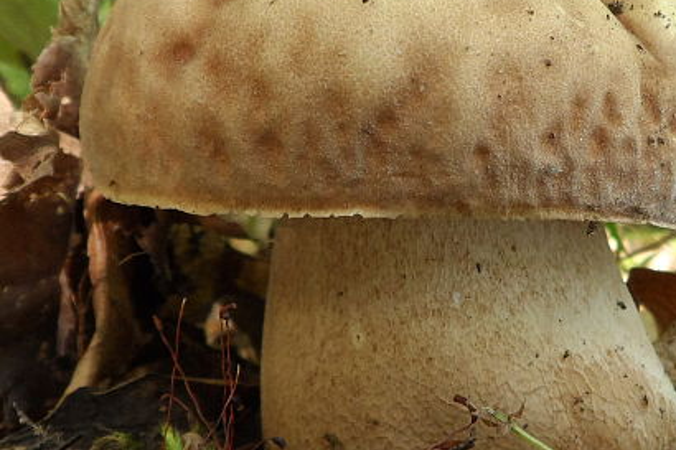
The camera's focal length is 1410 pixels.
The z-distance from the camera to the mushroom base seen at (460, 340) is 257 millimeters.
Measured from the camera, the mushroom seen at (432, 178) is 226 millimeters away.
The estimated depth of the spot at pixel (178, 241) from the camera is 308 millimeters.
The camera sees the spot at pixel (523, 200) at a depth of 229 millimeters.
